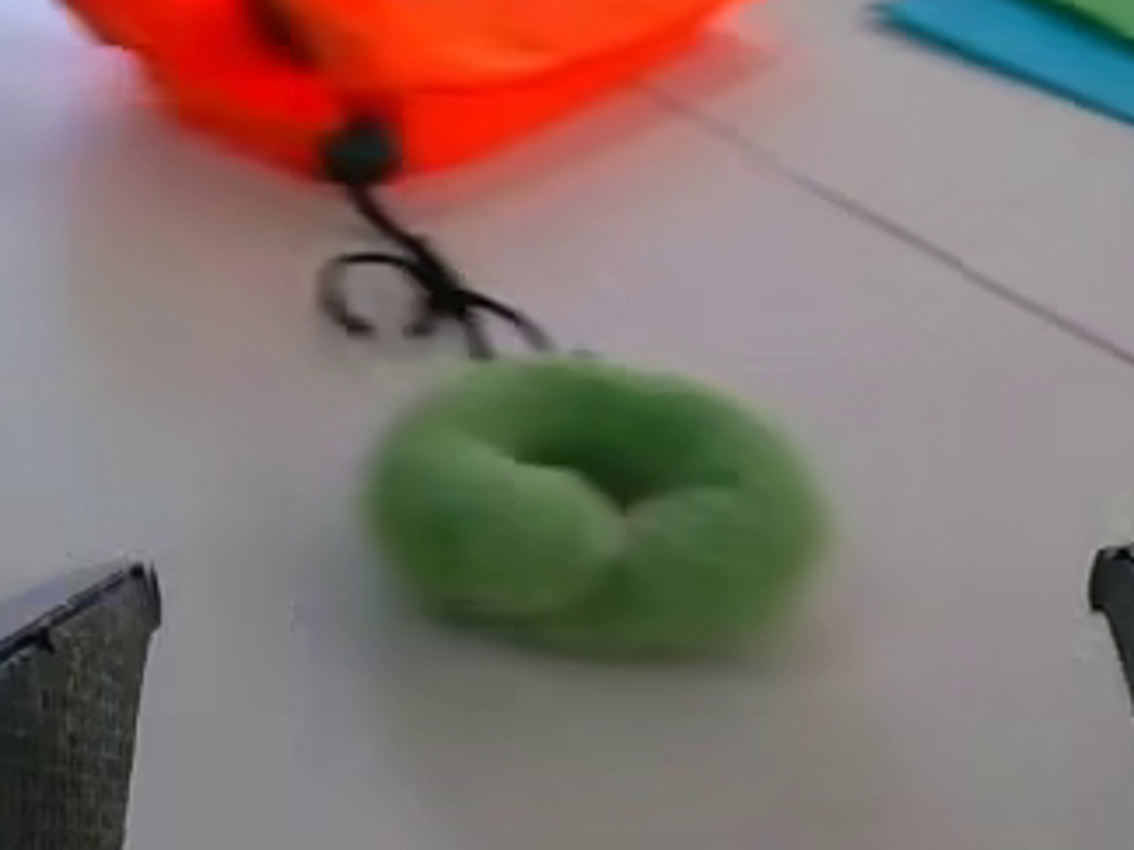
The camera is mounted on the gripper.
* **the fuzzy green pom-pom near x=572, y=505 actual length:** 6.4 cm
